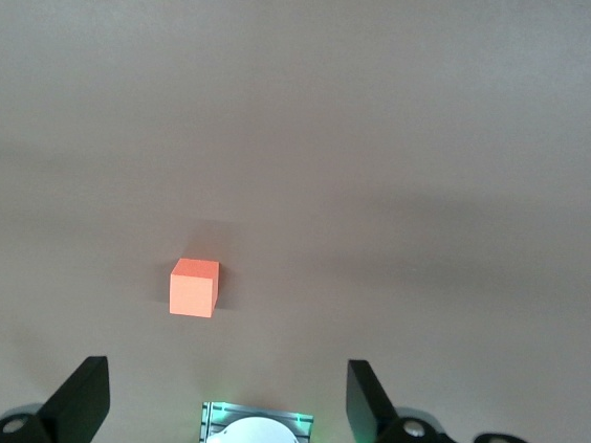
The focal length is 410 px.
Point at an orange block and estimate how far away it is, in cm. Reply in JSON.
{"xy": [194, 288], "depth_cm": 56.8}
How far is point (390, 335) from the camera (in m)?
0.64
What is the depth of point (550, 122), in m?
0.53
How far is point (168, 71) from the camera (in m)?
0.53
